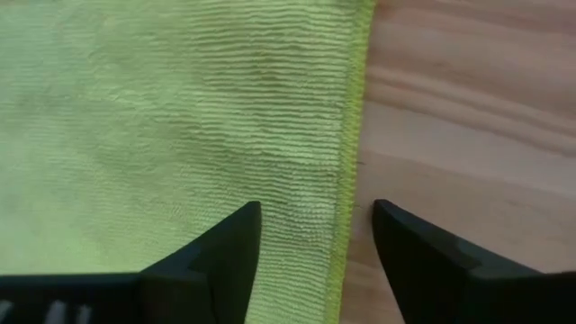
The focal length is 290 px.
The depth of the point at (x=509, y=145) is 0.09 m.
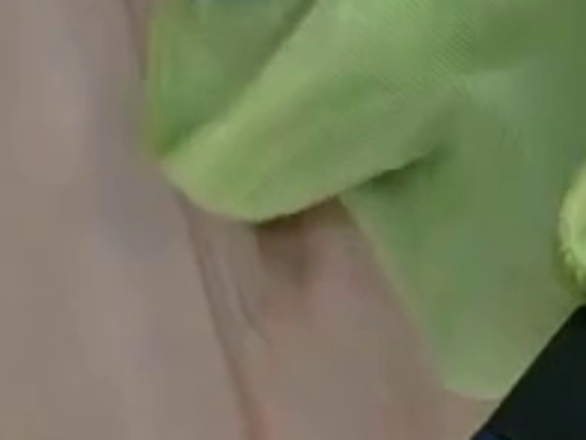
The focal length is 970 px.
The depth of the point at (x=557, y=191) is 0.29 m.
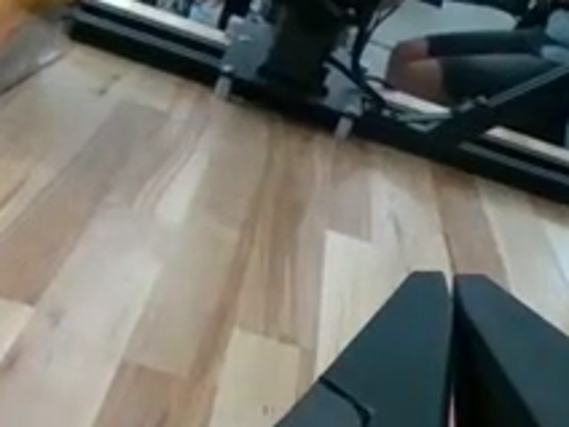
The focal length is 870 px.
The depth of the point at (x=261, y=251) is 0.52 m.
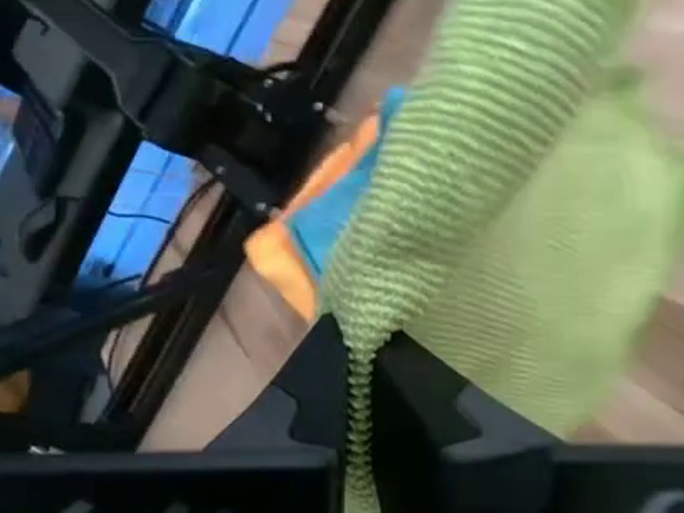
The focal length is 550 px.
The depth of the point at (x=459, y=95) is 0.09 m.
